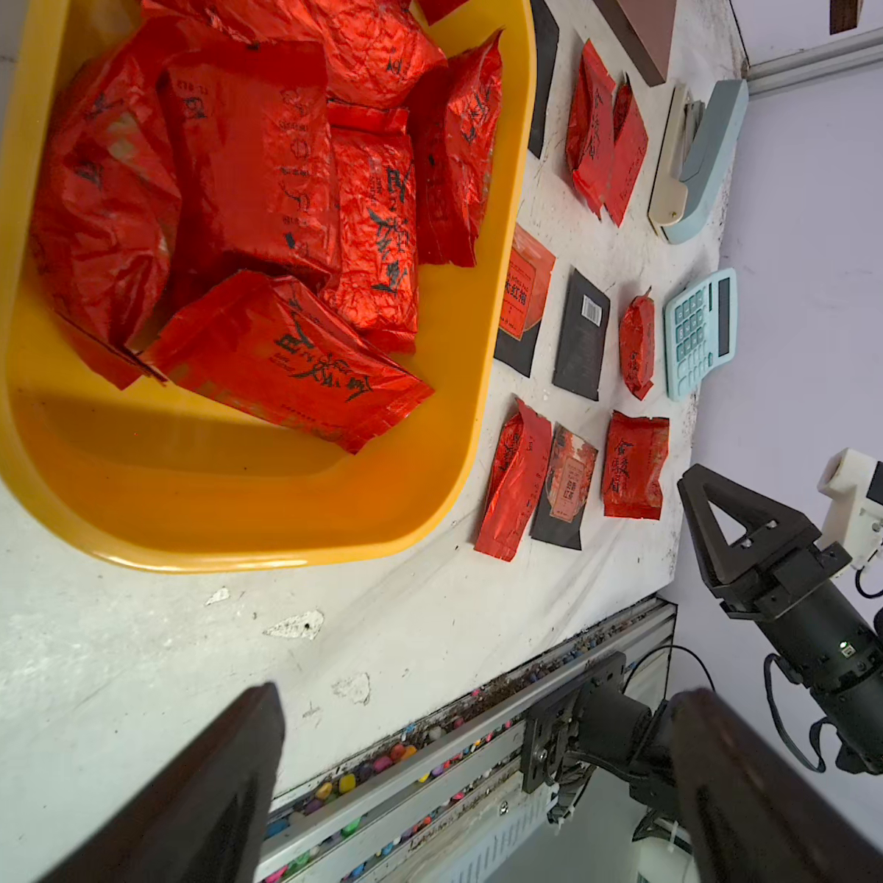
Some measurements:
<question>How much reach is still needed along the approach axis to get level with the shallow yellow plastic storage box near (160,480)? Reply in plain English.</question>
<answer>The fingertips would draw even with the shallow yellow plastic storage box after a forward move of 9.1 centimetres.</answer>
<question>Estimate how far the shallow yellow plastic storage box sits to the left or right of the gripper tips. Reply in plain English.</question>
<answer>The off-center distance of the shallow yellow plastic storage box from the gripper centerline is 11.7 centimetres left.</answer>
